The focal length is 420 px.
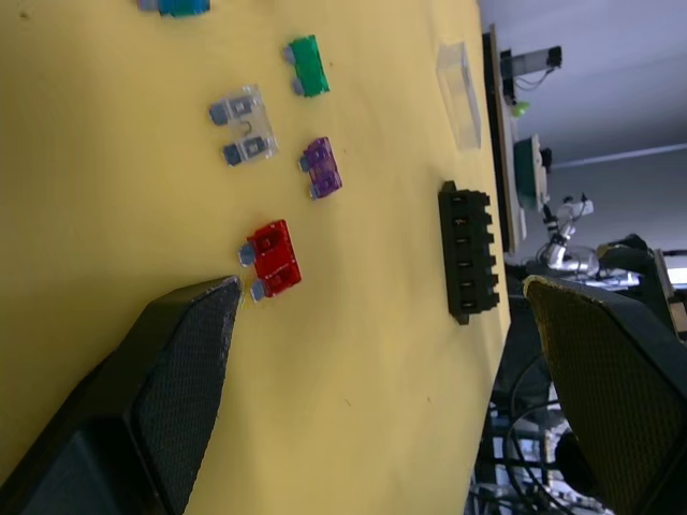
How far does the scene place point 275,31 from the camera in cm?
13.0

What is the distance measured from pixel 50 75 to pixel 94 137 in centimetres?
1.1

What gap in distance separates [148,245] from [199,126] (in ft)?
0.11

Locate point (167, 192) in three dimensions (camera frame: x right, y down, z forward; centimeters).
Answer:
(-3.6, -1.2, 8.7)

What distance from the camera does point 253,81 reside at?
4.63 inches

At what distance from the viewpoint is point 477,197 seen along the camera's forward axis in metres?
0.30

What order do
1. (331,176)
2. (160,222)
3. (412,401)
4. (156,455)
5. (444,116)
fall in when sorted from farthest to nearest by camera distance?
(444,116)
(412,401)
(331,176)
(160,222)
(156,455)

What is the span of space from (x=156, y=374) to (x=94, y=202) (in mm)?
33

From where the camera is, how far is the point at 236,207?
4.16 inches

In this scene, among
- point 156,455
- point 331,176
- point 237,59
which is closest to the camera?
point 156,455

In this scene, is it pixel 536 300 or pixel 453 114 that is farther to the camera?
pixel 453 114

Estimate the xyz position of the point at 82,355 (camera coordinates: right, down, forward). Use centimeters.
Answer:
(-4.2, 1.6, 6.7)

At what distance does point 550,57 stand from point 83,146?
1.54 m

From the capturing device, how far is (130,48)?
3.23 inches

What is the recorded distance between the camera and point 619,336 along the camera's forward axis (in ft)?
0.22

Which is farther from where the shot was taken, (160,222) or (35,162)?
(160,222)

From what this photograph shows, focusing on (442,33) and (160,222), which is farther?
(442,33)

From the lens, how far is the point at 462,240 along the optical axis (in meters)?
0.30

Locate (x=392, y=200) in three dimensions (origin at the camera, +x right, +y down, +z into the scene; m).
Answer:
(0.025, -0.027, 0.214)

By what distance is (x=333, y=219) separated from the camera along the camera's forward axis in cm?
15.4

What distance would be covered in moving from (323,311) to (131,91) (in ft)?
0.28

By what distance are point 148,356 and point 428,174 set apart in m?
0.25

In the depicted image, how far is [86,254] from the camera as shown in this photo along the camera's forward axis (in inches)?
2.74
